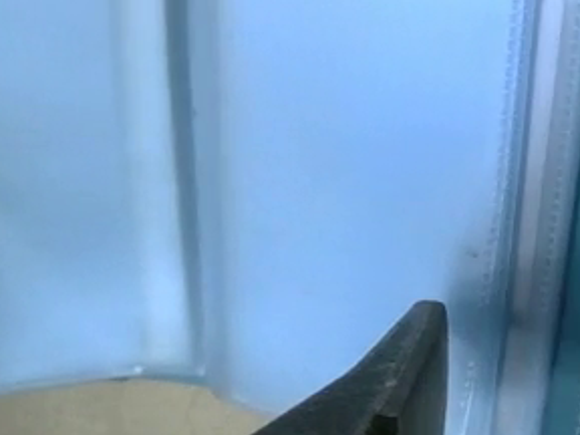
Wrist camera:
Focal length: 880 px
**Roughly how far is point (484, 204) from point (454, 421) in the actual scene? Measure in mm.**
It's about 47 millimeters.

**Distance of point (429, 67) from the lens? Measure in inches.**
Its depth is about 5.8 inches.

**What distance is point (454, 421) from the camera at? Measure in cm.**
Somewhere near 17.2 centimeters.

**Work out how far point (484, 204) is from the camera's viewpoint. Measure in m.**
The depth is 0.152 meters.

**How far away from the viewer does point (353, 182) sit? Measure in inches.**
The depth is 6.3 inches.

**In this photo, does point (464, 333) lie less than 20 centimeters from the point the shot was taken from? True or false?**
true

